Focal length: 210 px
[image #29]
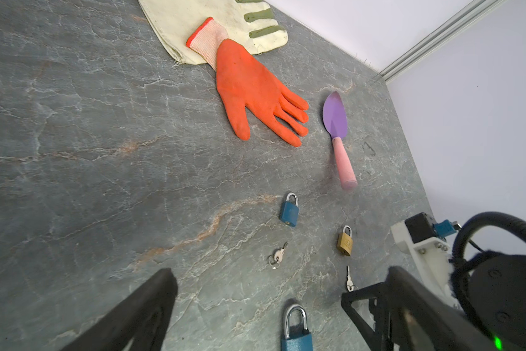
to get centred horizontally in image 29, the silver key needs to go left.
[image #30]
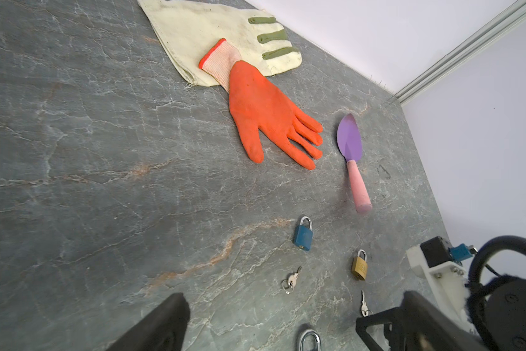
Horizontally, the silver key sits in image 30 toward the right.
